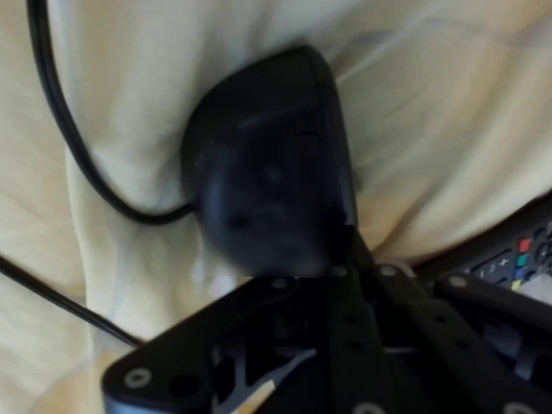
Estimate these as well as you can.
Which is at a greater distance from the camera, the spot at pixel (52, 214) or the spot at pixel (436, 259)?
A) the spot at pixel (436, 259) B) the spot at pixel (52, 214)
A
Is the spot at pixel (521, 217) nearer the camera than the spot at pixel (40, 149) is?
A) Yes B) No
B
How much distance separates the camera from the spot at pixel (41, 227)?
A) 104 millimetres B) 165 millimetres
B
What's the range from the camera to the spot at pixel (146, 244)?
A) 39 millimetres B) 104 millimetres C) 171 millimetres D) 64 millimetres
C
Is the gap between the camera and the spot at pixel (129, 196) smaller than 65 millimetres?
A) No B) Yes
A
